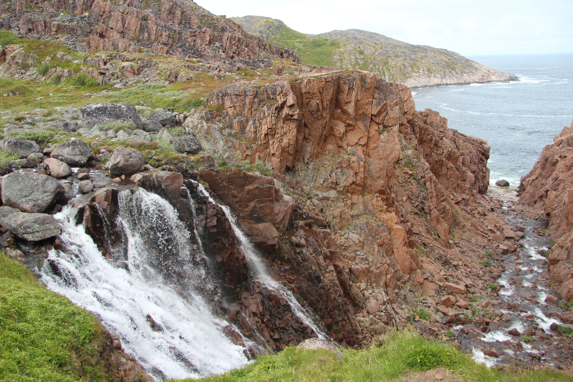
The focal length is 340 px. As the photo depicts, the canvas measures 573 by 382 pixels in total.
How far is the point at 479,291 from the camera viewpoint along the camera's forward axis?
23576 mm

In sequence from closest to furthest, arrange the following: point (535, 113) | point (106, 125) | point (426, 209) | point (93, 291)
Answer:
point (93, 291)
point (106, 125)
point (426, 209)
point (535, 113)

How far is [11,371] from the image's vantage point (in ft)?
24.7

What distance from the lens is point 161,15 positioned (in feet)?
175

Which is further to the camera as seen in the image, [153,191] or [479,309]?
[479,309]

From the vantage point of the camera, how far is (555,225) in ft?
103

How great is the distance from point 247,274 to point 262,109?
11.5m

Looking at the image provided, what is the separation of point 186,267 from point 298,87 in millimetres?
14009

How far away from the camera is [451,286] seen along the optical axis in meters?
23.0

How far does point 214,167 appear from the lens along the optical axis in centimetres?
2125

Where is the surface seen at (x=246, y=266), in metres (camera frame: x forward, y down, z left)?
(18.03, 4.02, 2.13)

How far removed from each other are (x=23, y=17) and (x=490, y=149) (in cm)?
7359

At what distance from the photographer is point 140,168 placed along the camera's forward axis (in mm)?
18271

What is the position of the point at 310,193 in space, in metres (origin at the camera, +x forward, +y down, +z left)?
(23.66, 0.17, -1.65)

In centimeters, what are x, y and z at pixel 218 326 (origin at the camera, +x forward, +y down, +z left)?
(1538, 617, 308)

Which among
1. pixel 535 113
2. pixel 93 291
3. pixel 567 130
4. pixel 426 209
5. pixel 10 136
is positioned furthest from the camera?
pixel 535 113

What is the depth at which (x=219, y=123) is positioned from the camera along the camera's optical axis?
2432 cm

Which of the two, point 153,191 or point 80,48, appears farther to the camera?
point 80,48

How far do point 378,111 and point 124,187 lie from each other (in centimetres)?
1723

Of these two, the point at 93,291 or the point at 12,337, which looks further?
the point at 93,291

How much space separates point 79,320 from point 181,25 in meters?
53.3

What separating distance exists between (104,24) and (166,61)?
1464 cm

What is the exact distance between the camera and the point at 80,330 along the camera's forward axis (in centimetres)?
983
